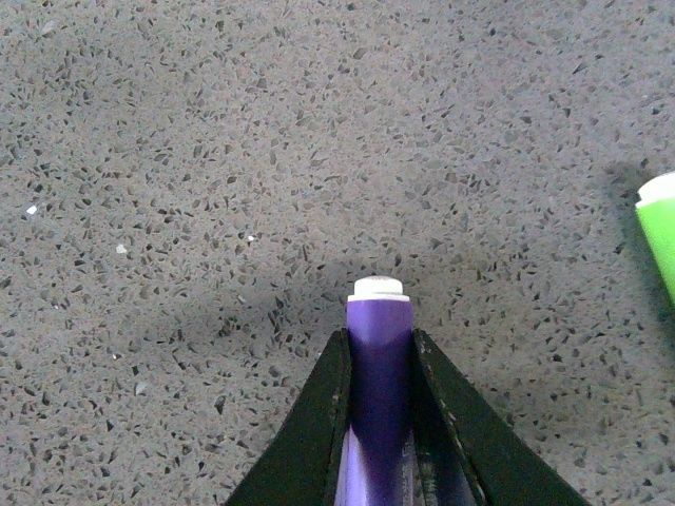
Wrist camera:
<question>Range to the surface at (132,141) in millimeters? A rough figure will do.</question>
<answer>129</answer>
<question>What's the straight distance from the purple pen at (379,358) over to the surface at (259,113) in millimeters? A rough figure will do.</question>
<answer>82</answer>
